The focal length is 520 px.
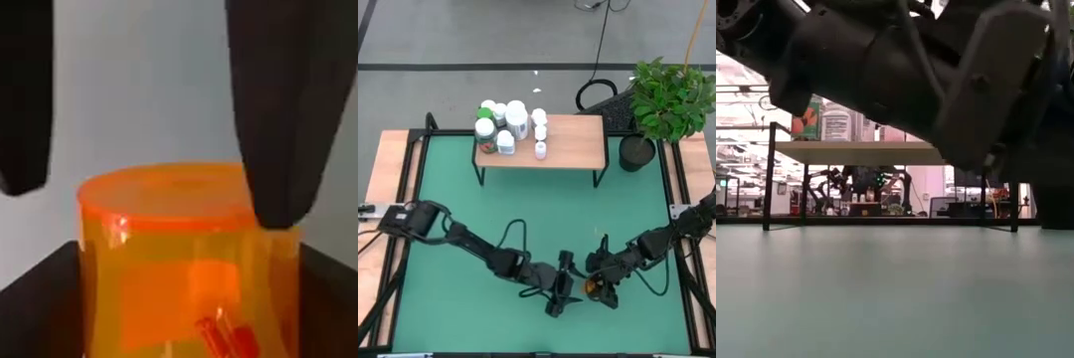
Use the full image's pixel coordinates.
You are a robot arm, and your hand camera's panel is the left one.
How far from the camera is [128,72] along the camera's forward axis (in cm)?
15.6

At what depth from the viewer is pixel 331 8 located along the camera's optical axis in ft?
0.212

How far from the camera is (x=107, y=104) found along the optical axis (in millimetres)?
157

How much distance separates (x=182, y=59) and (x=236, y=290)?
82 millimetres

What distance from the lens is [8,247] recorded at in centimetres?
16.4

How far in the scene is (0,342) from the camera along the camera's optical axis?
61 millimetres

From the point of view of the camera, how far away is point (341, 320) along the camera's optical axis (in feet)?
0.261

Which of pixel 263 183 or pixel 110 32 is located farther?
pixel 110 32

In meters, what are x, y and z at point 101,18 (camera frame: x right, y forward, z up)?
(-0.025, 0.163, 0.052)

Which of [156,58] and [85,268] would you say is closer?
[85,268]

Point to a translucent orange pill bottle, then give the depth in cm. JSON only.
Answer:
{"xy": [190, 303], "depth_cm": 8.6}

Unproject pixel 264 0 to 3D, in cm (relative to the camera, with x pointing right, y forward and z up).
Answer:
(1.1, 6.6, 2.3)

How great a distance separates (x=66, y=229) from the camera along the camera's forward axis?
0.510ft

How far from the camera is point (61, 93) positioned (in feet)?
0.543

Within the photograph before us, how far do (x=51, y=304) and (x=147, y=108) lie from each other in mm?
87

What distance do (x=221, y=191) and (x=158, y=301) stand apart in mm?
25

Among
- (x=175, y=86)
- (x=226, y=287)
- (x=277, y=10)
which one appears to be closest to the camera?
(x=277, y=10)
